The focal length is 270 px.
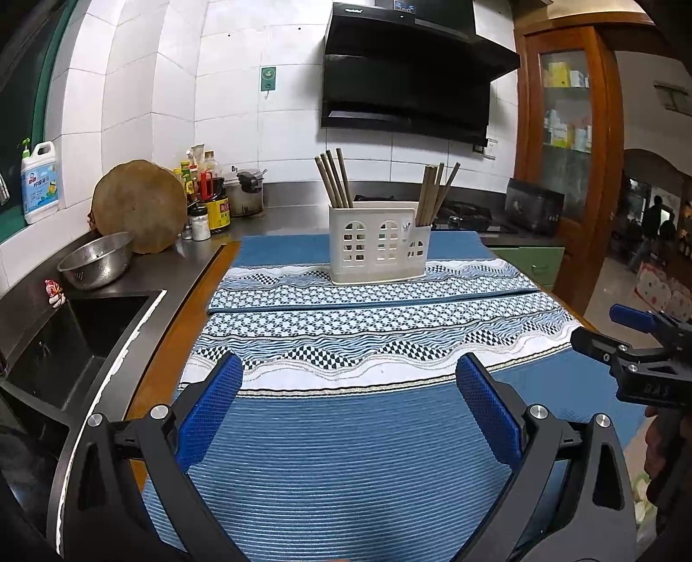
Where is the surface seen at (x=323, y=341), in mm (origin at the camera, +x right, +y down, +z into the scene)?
(-35, 84, 356)

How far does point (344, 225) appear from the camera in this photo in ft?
1.46

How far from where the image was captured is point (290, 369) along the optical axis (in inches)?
12.17

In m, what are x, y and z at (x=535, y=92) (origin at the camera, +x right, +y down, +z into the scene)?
(1.124, -1.128, 1.004)

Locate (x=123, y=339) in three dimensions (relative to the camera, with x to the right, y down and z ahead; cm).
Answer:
(-39.2, 10.4, 32.9)

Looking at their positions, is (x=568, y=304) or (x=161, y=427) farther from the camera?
(x=568, y=304)

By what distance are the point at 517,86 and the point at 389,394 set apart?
187.5 centimetres

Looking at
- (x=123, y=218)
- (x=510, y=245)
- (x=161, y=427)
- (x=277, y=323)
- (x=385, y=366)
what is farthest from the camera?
(x=510, y=245)

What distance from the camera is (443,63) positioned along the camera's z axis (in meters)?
0.92

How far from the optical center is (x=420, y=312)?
16.71 inches

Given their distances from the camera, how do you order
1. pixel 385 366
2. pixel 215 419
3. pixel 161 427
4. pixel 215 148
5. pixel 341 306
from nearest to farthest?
1. pixel 161 427
2. pixel 215 419
3. pixel 385 366
4. pixel 341 306
5. pixel 215 148

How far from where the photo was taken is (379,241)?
470 millimetres

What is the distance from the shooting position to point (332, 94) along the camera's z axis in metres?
0.98

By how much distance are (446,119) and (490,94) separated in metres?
0.44

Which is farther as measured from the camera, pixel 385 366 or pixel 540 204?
pixel 540 204

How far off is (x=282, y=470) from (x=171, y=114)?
3.847 feet

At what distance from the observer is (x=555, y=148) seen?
1.05 metres

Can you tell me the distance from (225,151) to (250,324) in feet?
3.50

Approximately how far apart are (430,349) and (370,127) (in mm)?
1111

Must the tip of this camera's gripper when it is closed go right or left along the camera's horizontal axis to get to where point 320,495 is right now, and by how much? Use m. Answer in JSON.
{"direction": "left", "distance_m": 0.025}

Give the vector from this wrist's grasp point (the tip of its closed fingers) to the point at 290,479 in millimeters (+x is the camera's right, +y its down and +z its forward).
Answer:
(-52, 142, 53)

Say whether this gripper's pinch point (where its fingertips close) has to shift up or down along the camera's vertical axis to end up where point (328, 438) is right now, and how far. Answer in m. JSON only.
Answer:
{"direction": "down", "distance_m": 0.120}

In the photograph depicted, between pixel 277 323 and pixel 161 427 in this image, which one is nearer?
pixel 161 427

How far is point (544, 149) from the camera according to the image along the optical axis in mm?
1121

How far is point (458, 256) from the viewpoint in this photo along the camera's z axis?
0.64 meters

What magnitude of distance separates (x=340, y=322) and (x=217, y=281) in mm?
288

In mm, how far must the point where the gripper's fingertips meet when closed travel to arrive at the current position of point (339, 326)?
262
